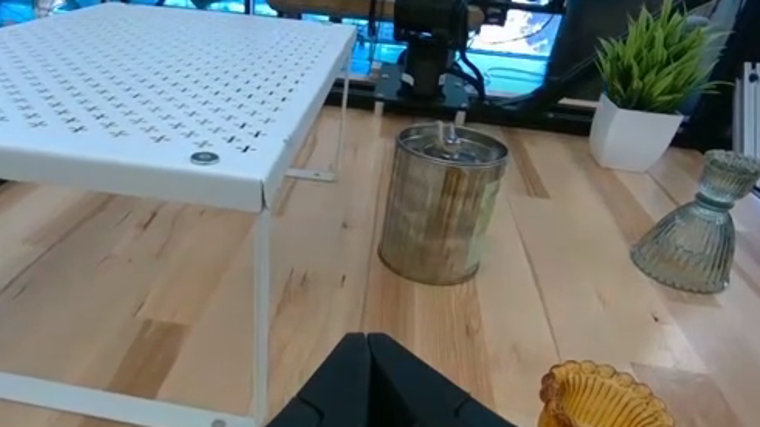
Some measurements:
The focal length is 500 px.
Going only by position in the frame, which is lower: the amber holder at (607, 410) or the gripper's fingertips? the amber holder at (607, 410)
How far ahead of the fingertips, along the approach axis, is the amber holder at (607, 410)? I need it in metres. around 0.048 m
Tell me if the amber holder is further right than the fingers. yes
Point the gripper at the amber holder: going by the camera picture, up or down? down
